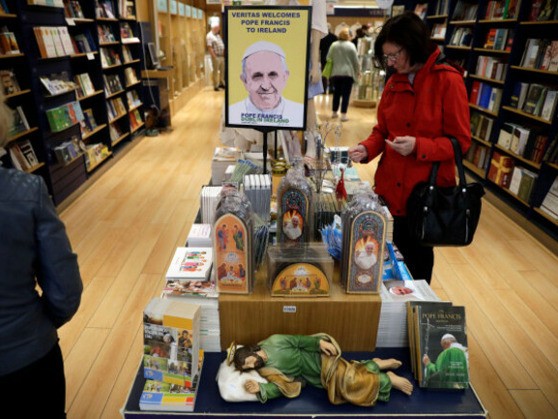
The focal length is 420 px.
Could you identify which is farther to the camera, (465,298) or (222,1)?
(222,1)

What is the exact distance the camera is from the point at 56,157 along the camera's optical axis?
421 cm

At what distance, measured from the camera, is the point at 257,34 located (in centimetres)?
203

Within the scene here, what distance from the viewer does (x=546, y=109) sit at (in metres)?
3.97

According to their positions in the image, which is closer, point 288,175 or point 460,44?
point 288,175

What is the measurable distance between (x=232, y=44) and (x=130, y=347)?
1.78 meters

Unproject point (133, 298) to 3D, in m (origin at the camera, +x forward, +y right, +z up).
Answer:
(2.91, -1.01, -0.62)

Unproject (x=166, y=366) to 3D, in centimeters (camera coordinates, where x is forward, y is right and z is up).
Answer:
(134, -36, -50)

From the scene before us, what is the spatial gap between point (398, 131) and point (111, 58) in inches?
218

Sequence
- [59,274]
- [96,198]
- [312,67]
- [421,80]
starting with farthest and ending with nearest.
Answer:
[96,198]
[312,67]
[421,80]
[59,274]

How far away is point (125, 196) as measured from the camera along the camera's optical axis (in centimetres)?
476

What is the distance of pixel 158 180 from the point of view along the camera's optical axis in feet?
17.4

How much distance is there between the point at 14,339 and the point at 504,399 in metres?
2.23

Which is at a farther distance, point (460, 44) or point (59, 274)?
point (460, 44)

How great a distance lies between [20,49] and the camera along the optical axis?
3763 mm

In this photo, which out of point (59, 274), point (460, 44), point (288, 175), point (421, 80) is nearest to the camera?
point (59, 274)

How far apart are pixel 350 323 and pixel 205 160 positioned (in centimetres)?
494

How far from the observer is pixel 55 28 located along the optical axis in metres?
4.22

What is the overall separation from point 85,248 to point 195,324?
2.64 metres

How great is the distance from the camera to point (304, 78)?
2.08 m

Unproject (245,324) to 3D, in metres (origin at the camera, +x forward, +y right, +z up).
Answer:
(1.49, -0.12, -0.41)

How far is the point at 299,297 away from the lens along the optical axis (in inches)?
57.2

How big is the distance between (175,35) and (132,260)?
28.1 feet
